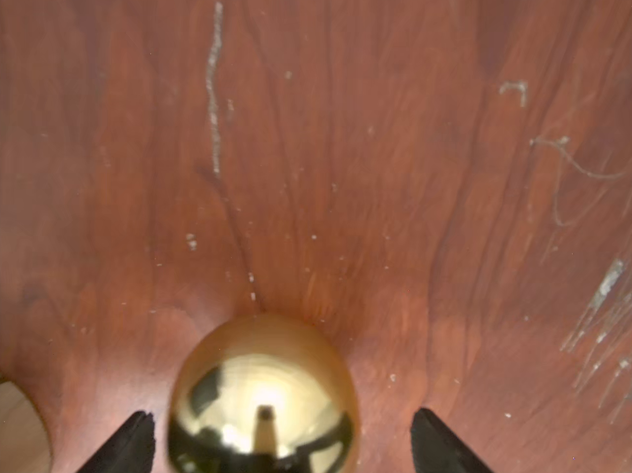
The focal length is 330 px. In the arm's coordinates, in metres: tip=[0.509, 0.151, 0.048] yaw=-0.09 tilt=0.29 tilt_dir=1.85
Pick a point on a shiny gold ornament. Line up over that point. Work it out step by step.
Shiny gold ornament: at (262, 406)
Spot straight below the gripper: (286, 431)
Error right in the picture ≈ -0.005 m
Error up in the picture ≈ 0.013 m
Picture right, in the arm's axes = (cos(yaw), sin(yaw)) = (cos(-0.09), sin(-0.09)) = (0.996, -0.090)
Picture up, in the arm's axes = (-sin(yaw), cos(yaw)) = (0.090, 0.996)
Move = error right × picture right + error up × picture up = -0.005 × (0.996, -0.090) + 0.013 × (0.090, 0.996) = (-0.004, 0.013) m
New position = tip + move = (0.509, 0.151) + (-0.004, 0.013) = (0.505, 0.164) m
Distance to move = √((-0.004)² + 0.013²) = 0.014 m
Lined up before the move (within 0.02 m)? 0.014 < 0.02, so yes
